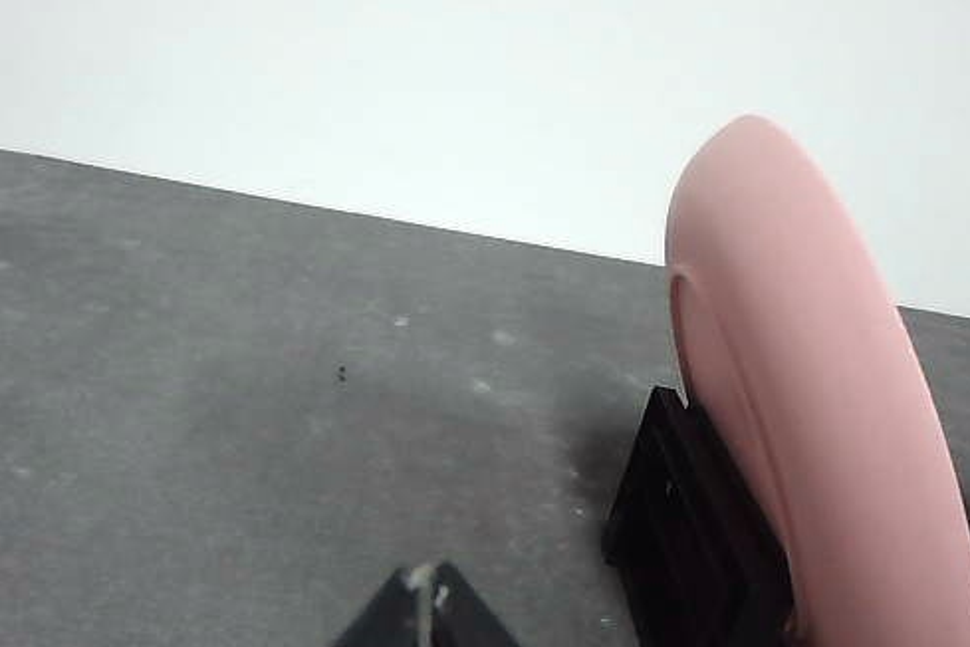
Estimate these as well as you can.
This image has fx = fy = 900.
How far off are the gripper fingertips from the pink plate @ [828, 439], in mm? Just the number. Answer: 126
